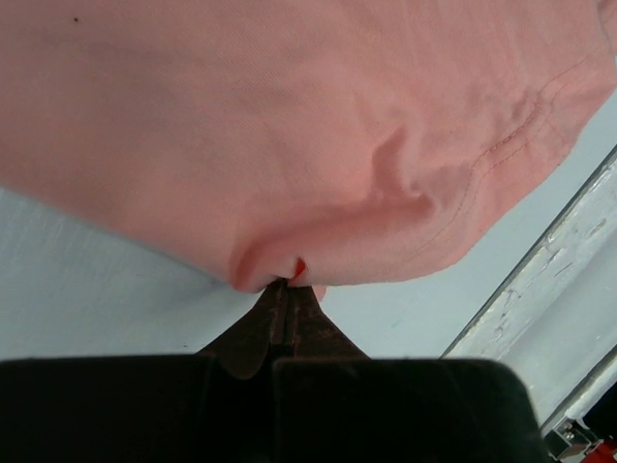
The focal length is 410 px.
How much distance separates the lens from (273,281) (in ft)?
0.445

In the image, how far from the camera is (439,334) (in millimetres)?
259

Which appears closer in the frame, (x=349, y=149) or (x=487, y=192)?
(x=349, y=149)

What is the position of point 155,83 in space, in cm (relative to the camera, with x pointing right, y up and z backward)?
(-3.9, 3.8, -10.4)

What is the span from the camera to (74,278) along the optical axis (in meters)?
0.119

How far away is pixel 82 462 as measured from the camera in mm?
29

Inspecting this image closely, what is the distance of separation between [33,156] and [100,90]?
0.075ft

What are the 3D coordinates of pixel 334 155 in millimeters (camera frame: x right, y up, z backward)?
(9, 26, -141)

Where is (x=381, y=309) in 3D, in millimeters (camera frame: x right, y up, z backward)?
(38, -41, -210)

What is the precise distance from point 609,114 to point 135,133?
24.3 centimetres

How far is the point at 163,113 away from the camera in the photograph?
0.109 m

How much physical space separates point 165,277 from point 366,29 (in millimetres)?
102

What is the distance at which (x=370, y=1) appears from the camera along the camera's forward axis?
0.120 m

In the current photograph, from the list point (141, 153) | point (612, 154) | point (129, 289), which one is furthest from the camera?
point (612, 154)

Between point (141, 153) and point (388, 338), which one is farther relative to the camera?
point (388, 338)

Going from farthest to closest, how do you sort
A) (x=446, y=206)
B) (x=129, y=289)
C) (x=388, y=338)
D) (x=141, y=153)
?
1. (x=388, y=338)
2. (x=446, y=206)
3. (x=129, y=289)
4. (x=141, y=153)

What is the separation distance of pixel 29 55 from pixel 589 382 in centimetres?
76.2

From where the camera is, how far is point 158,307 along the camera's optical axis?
0.458 ft

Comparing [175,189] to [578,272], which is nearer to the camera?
[175,189]

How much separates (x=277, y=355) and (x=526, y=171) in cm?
17.1

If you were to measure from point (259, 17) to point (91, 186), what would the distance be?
63mm

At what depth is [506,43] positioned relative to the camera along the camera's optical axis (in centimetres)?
15.2

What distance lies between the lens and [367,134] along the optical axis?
144 millimetres
